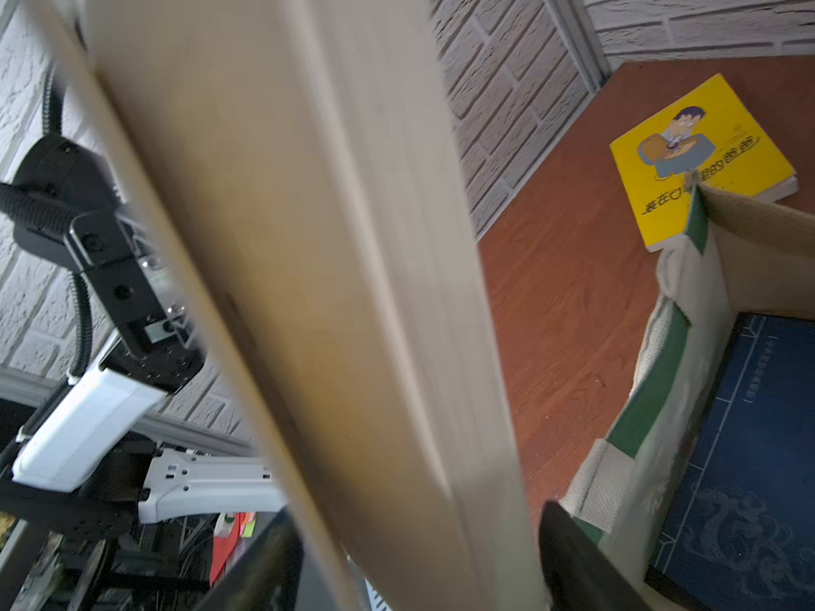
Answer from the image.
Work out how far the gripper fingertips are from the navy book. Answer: 0.242 metres.
